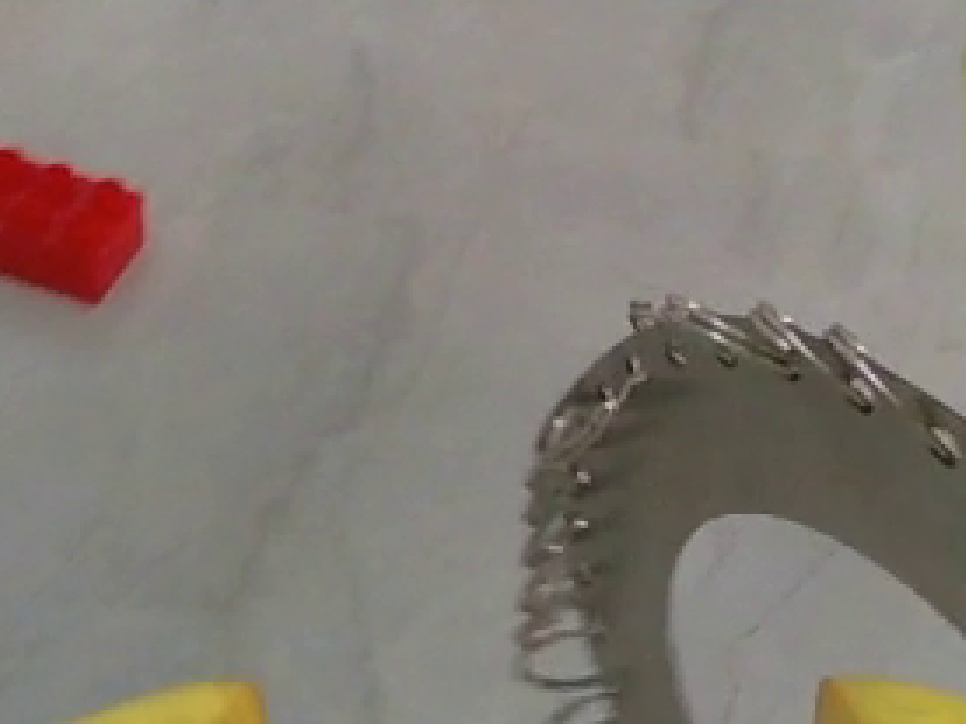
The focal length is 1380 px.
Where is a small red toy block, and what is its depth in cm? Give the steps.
Pixel: (64, 232)
Endpoints: (1, 271), (35, 161)
Span in the image = sqrt((35 - 1)^2 + (271 - 161)^2) = 115 px
Physical span ≈ 3.3 cm
Distance = focal length * physical span / span in the image = 1380 * 3.3 / 115 = 39.6 cm
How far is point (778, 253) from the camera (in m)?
0.462
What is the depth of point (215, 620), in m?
0.325
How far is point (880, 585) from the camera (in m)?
0.364
